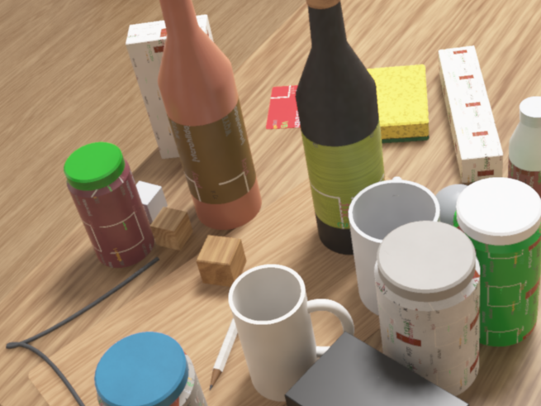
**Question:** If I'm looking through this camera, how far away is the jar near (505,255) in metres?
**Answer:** 0.730 m

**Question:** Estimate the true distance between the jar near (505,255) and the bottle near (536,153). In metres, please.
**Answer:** 0.153 m

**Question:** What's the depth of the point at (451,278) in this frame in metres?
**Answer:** 0.693 m

